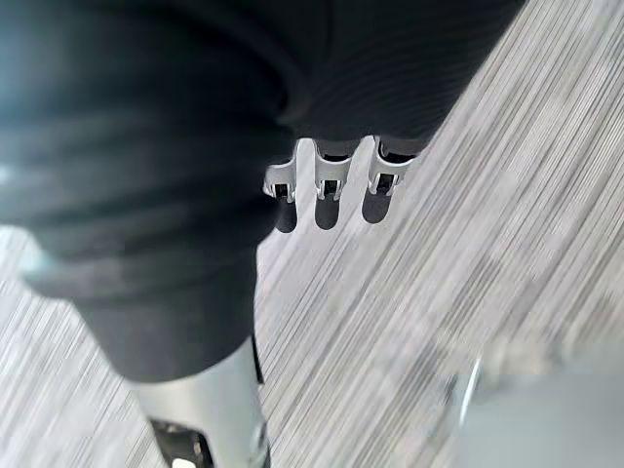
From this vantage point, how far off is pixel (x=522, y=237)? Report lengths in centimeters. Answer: 49.5 cm
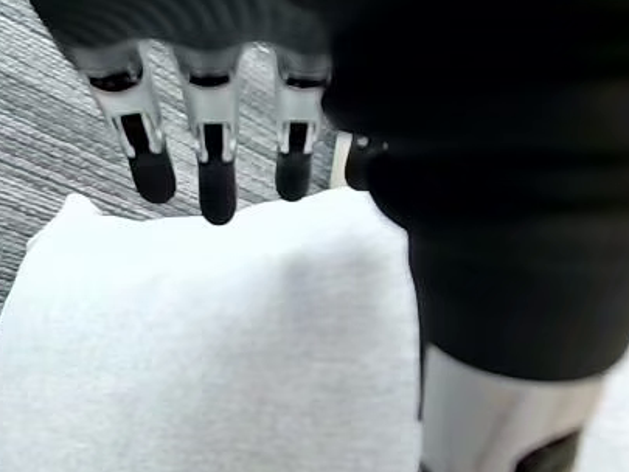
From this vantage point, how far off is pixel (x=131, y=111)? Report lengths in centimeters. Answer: 13.5 cm
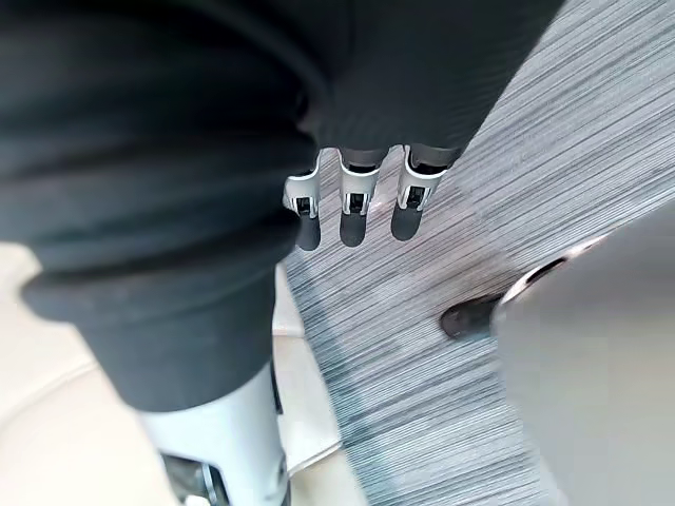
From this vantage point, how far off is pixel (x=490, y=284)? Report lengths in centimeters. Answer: 54.8 cm
